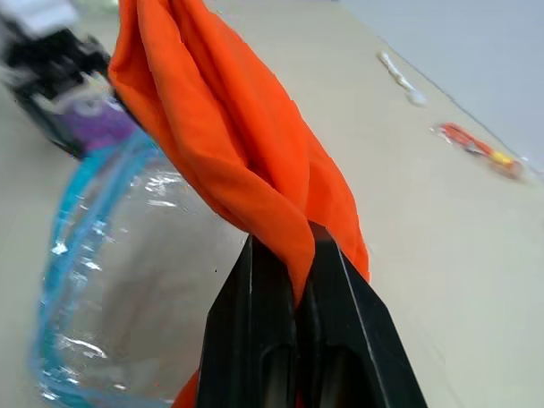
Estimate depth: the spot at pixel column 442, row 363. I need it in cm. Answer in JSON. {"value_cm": 30.2}
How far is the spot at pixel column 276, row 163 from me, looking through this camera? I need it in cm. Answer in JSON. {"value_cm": 8.7}
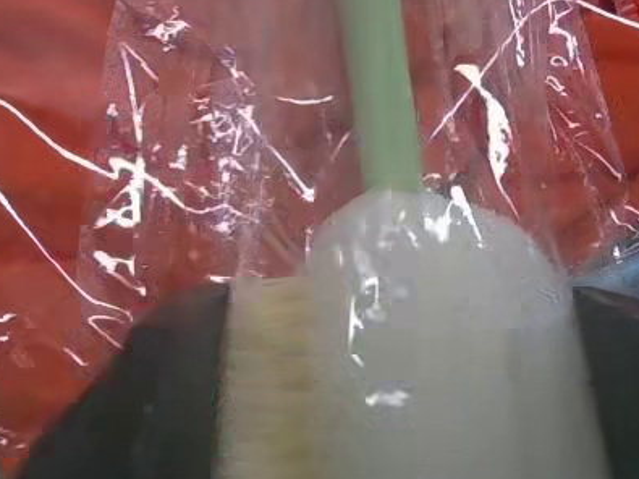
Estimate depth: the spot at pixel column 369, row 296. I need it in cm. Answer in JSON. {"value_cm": 8.9}
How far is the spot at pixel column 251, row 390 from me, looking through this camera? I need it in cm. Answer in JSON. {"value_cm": 8.7}
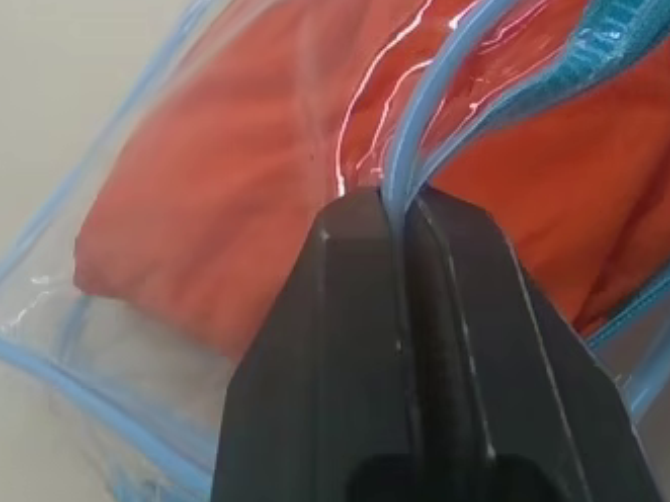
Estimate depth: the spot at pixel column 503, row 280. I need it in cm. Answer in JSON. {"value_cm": 7.2}
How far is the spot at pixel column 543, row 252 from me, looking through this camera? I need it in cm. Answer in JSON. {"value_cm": 12.1}
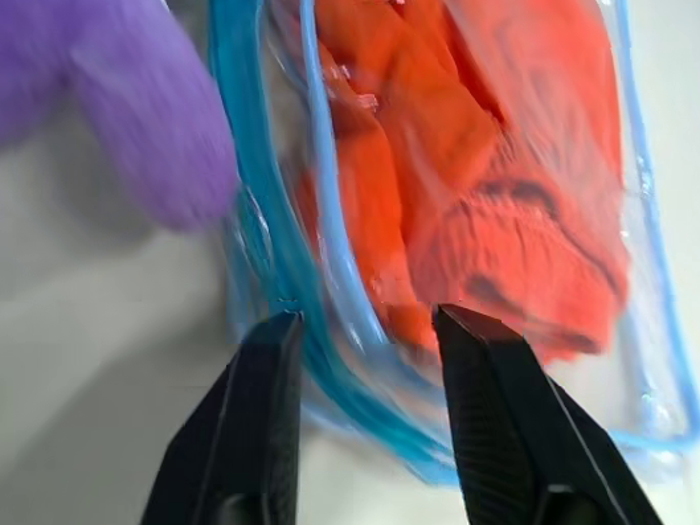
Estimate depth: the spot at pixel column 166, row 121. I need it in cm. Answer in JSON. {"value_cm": 8.5}
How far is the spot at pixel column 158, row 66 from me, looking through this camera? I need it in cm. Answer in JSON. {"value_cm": 8.4}
